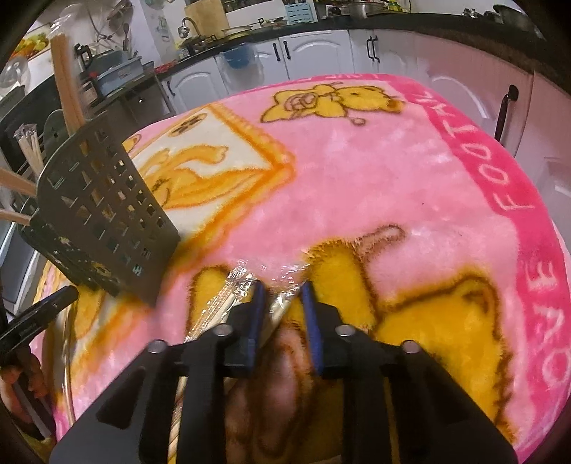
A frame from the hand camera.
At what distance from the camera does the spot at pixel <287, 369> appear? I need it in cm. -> 9.7 cm or so.
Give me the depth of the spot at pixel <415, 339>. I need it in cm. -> Close to 8.9 cm.
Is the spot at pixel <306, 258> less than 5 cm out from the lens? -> No
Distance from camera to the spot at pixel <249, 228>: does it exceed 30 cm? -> No
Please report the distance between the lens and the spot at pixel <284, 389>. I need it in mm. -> Roughly 91 mm from the viewpoint.
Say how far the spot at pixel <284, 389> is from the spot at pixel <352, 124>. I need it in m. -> It's about 0.258 m.
